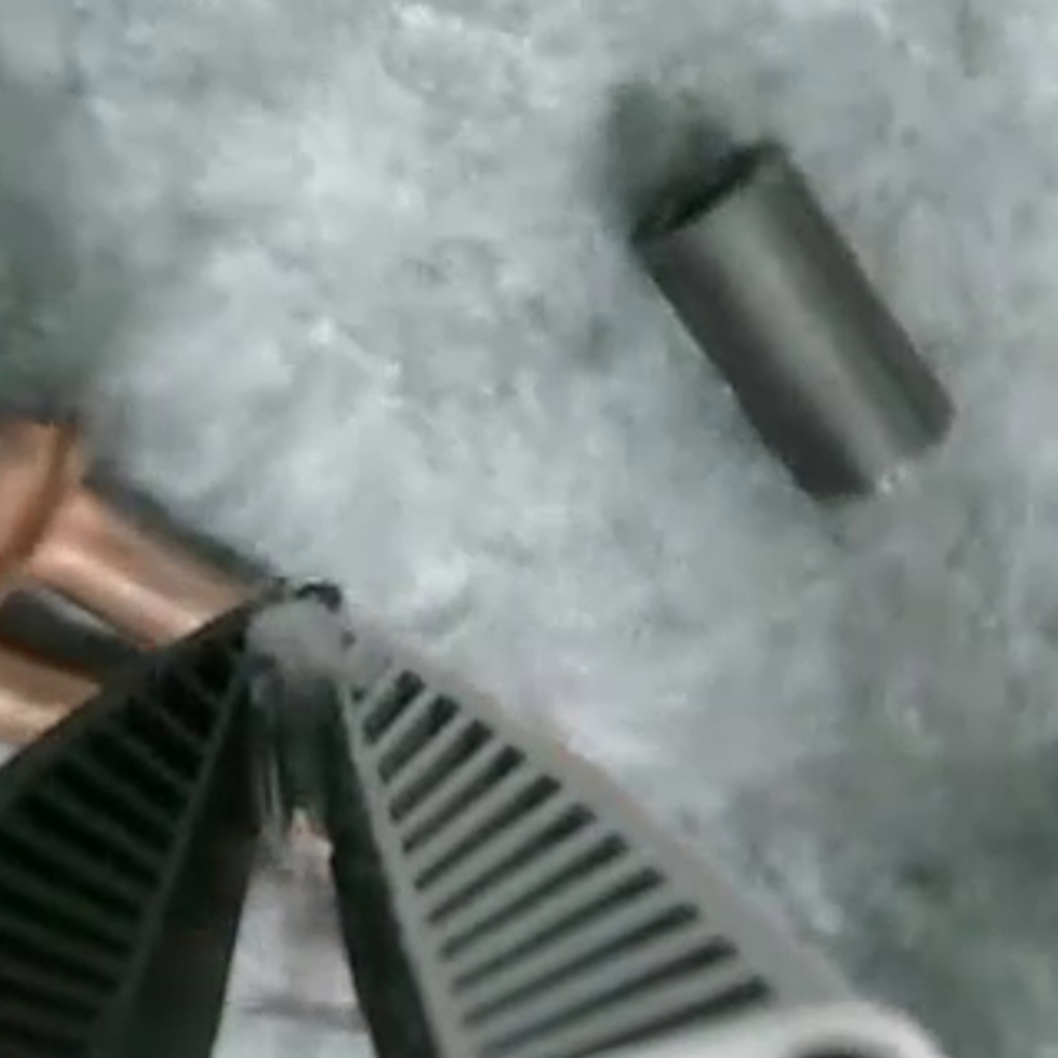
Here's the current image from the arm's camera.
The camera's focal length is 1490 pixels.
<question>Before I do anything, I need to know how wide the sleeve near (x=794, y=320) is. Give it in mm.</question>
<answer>approximately 17 millimetres</answer>
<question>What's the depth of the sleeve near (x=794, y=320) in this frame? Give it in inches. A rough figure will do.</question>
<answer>approximately 6 inches</answer>
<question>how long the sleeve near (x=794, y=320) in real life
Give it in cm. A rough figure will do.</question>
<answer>approximately 4 centimetres</answer>
